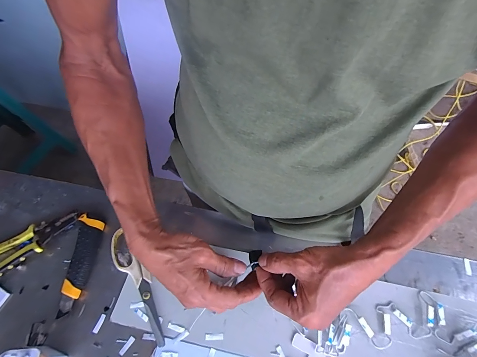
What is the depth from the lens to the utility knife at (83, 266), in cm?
43.6
